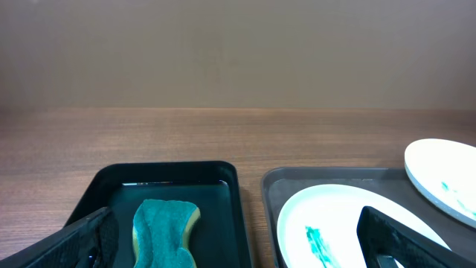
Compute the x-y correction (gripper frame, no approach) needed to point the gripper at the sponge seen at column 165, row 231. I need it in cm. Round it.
Left 8 centimetres, down 13 centimetres.

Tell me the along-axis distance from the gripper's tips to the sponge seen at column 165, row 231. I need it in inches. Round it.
4 inches.

